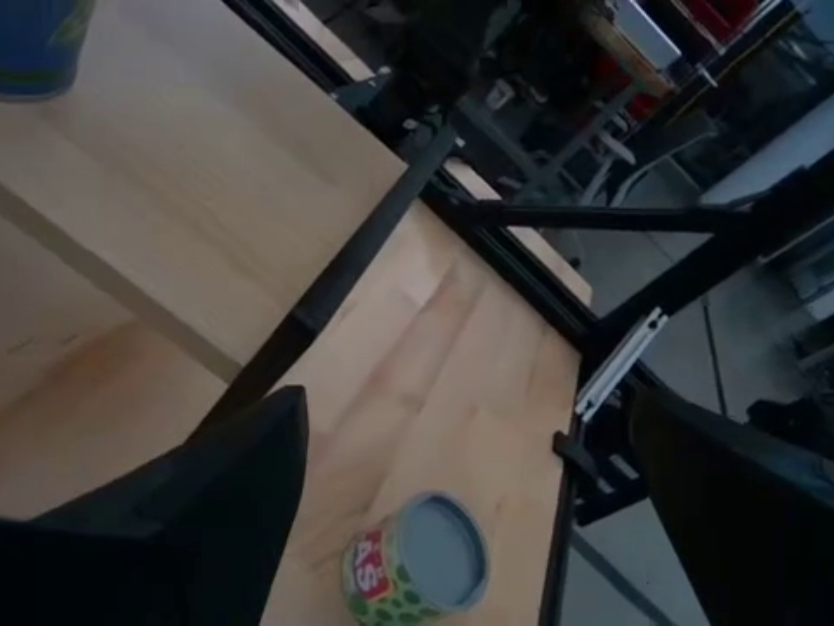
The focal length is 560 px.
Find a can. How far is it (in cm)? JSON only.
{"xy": [414, 559], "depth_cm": 29.8}
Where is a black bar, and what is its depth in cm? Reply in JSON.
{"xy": [496, 214], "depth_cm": 65.2}
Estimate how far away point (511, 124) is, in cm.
310.3
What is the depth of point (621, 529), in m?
2.109
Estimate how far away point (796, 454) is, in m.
0.077
